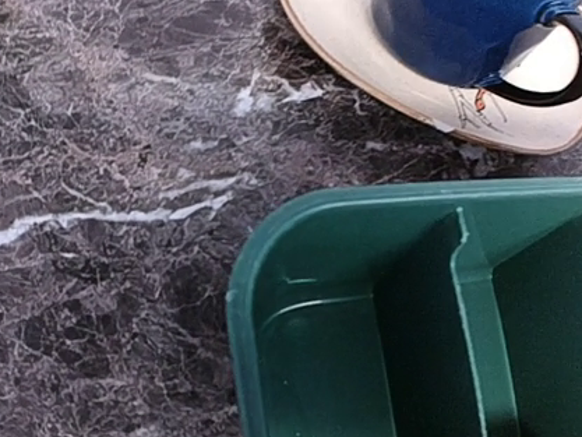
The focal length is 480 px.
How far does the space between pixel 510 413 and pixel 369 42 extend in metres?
0.186

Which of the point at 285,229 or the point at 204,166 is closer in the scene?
the point at 285,229

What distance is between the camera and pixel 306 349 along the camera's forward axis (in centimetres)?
17.9

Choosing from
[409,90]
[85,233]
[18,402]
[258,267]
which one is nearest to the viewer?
[258,267]

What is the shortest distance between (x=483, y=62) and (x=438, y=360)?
0.451ft

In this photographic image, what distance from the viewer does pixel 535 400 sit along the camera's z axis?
171 mm

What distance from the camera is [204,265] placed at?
187mm

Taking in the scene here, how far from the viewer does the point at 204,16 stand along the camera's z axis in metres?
0.232

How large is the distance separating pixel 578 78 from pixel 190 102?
0.165 m

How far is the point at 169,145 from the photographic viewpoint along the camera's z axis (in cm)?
20.3

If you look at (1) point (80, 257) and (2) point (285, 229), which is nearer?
(2) point (285, 229)

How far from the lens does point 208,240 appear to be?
0.191 m

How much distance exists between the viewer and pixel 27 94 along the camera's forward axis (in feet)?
0.659

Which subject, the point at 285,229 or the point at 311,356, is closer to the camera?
the point at 285,229

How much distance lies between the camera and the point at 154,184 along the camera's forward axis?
19.5 centimetres

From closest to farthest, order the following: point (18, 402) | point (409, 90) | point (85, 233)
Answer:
point (18, 402)
point (85, 233)
point (409, 90)

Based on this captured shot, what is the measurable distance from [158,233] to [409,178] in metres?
0.114

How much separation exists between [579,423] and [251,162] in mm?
170

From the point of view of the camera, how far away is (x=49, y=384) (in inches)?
6.29

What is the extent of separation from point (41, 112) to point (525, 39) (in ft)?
0.714

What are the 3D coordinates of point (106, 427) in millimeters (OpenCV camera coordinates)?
(-69, 77, 158)

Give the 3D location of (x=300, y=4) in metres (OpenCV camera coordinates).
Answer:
(0.005, -0.103, 0.215)

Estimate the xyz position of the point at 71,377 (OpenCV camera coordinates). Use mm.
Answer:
(-84, 59, 162)
